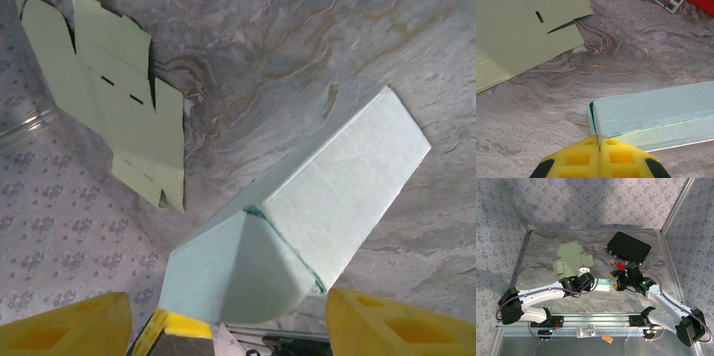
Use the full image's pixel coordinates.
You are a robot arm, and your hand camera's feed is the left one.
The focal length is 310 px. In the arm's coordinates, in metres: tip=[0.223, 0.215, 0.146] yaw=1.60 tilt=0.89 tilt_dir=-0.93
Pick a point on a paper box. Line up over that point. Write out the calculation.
Paper box: at (303, 213)
Where the gripper would land: (295, 236)
Gap right in the image ≈ -0.003 m
Gap up in the image ≈ 0.003 m
Image right, in the arm's axes = (cos(yaw), sin(yaw)) = (cos(1.60), sin(1.60)) = (-0.029, 1.000)
Image up, in the arm's axes = (-sin(yaw), cos(yaw)) = (-1.000, -0.029)
Move = gap right × image right + gap up × image up = -0.003 × (-0.029, 1.000) + 0.003 × (-1.000, -0.029) = (-0.003, -0.003) m
New position = tip + move = (0.223, 0.215) + (-0.003, -0.003) = (0.220, 0.212) m
Distance to move = √((-0.003)² + (-0.003)²) = 0.004 m
Lined up to begin with (within 0.02 m)? 0.004 < 0.02, so yes
